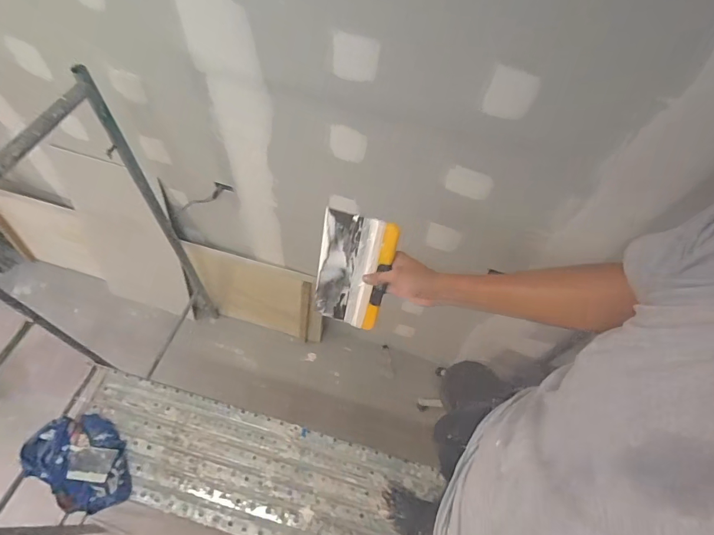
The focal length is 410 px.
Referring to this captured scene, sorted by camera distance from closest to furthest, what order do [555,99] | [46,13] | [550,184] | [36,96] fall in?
[555,99] → [550,184] → [46,13] → [36,96]

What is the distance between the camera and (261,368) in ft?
7.102

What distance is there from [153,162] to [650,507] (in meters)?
1.780

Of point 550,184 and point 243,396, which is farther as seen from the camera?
point 243,396

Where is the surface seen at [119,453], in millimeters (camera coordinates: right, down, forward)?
(-776, 611, 1330)

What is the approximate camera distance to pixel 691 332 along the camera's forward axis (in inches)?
10.30

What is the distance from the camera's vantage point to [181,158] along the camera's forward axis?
5.138 ft

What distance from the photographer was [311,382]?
6.861ft

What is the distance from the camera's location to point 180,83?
130.0cm

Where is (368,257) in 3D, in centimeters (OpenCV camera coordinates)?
(1.9, -1.6, 66.2)

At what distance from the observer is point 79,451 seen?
51.01 inches

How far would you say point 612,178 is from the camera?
991 mm

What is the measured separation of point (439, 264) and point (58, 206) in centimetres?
191.1

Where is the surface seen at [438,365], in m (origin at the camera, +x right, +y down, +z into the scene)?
(0.434, 0.525, 2.171)

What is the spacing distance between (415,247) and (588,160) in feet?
2.070

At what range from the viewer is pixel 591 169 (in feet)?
3.269

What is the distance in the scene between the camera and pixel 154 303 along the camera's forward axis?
226.4 centimetres

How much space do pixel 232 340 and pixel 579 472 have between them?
6.975 feet

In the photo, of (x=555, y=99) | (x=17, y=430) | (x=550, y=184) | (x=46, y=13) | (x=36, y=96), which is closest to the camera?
(x=555, y=99)

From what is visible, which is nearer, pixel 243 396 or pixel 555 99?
pixel 555 99

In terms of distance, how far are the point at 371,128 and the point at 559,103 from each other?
18.58 inches

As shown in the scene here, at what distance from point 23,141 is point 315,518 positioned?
133.2 cm

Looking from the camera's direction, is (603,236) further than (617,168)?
Yes
